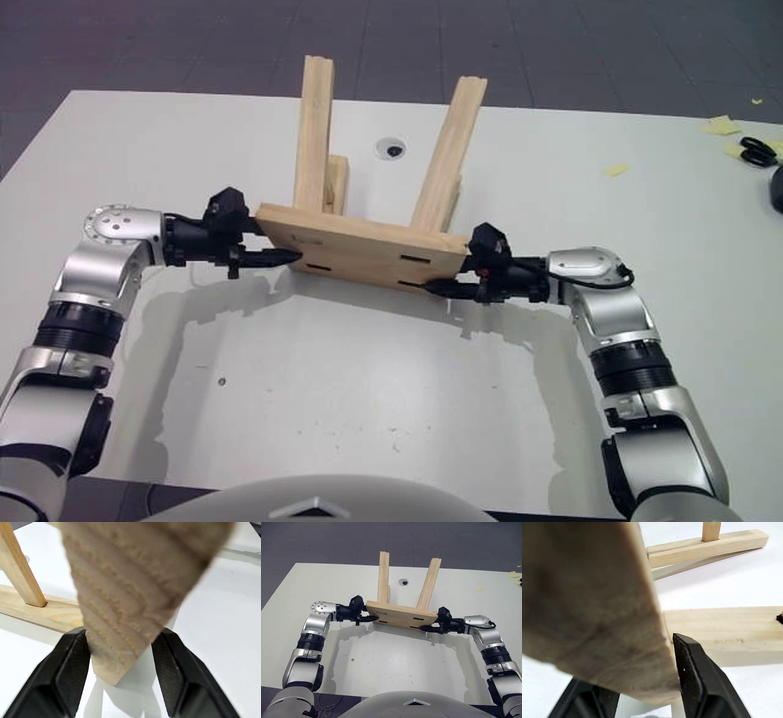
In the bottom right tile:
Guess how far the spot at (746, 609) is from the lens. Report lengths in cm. 13.0 cm
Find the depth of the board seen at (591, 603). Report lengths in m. 0.040 m
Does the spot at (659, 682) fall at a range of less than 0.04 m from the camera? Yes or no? No
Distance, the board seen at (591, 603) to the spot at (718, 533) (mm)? 266 mm
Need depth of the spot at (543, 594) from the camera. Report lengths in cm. 3.5 cm
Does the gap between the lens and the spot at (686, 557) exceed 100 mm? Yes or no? Yes
